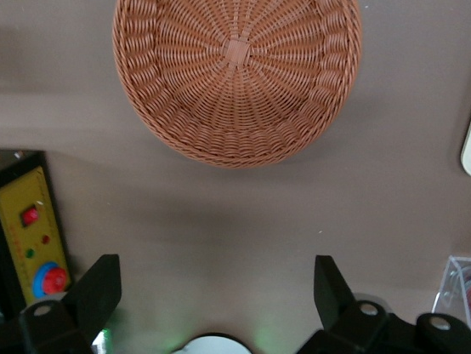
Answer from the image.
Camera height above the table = 0.455 m.
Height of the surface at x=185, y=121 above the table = 0.024 m.
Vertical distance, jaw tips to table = 0.323 m.
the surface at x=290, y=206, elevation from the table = 0.000 m.
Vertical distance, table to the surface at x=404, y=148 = 0.000 m.
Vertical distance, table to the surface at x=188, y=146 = 0.057 m.
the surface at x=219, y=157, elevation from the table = 0.057 m.
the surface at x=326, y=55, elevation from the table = 0.022 m.
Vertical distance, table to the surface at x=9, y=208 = 0.098 m.
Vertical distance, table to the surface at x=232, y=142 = 0.031 m.
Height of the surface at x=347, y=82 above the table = 0.055 m.
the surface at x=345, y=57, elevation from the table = 0.048 m.
